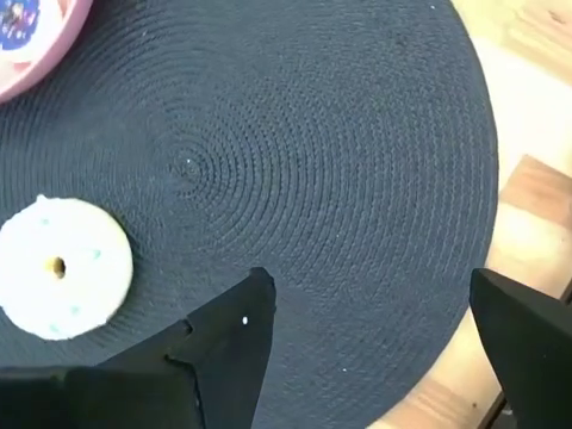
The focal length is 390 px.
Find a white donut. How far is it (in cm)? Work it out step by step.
Position in the image: (62, 254)
Endpoints: (31, 333), (88, 203)
Size in the image = sqrt((88 - 31)^2 + (333 - 203)^2) = 142 px
Physical size ≈ 8.3 cm
Distance from the camera = focal length * physical size / size in the image = 390 * 8.3 / 142 = 22.8 cm
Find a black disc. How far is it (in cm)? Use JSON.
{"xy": [268, 125], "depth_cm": 23.7}
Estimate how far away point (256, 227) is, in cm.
23.9
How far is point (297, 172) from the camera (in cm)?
23.5
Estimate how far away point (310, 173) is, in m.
0.234
